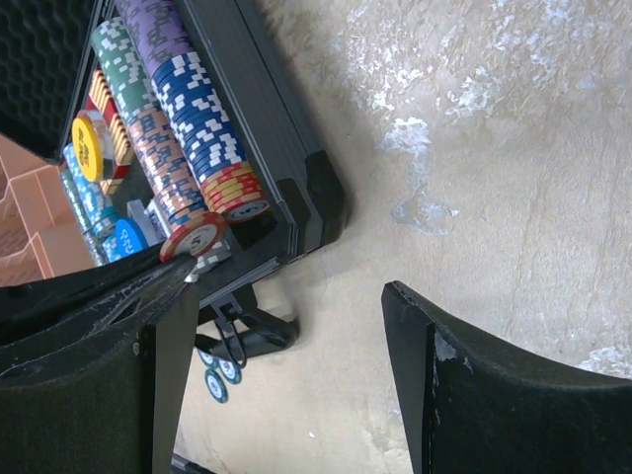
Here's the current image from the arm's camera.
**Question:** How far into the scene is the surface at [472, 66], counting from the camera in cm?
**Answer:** 18.1 cm.

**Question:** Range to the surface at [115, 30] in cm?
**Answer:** 26.7 cm.

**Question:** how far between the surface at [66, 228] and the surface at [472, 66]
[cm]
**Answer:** 50.3 cm.

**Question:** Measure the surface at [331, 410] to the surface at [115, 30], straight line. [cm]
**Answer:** 30.3 cm.

